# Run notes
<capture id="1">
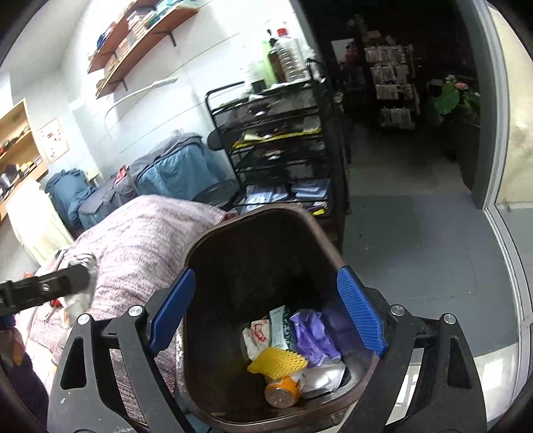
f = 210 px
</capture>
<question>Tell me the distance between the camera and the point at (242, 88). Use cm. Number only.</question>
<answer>94.3</answer>
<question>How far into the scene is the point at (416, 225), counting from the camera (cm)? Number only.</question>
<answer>95.8</answer>
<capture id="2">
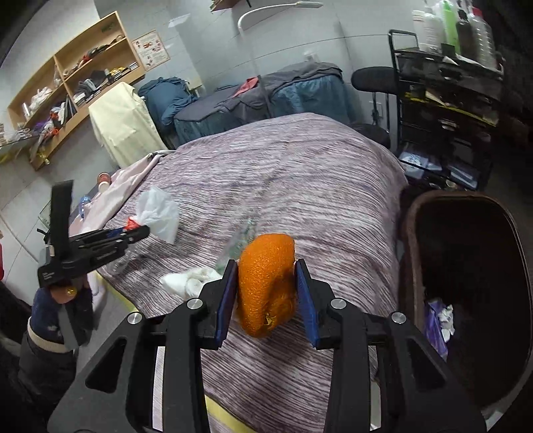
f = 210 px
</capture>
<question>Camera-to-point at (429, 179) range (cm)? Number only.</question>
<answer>45.9</answer>
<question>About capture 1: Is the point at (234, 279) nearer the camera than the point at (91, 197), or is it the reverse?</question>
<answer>point at (234, 279)</answer>
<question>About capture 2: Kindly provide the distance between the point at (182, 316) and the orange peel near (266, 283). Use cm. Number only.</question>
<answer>4.9</answer>
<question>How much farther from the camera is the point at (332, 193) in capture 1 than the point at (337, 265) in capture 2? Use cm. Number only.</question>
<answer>49.5</answer>
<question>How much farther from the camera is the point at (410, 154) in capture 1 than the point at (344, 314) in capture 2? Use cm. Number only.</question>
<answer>150.1</answer>
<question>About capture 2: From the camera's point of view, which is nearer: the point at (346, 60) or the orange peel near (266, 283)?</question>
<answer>orange peel near (266, 283)</answer>
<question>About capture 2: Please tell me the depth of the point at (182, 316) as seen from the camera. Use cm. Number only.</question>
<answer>6.5</answer>
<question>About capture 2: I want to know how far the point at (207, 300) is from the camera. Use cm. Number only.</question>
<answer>8.1</answer>
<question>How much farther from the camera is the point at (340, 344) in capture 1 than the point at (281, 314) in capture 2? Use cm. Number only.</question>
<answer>22.6</answer>
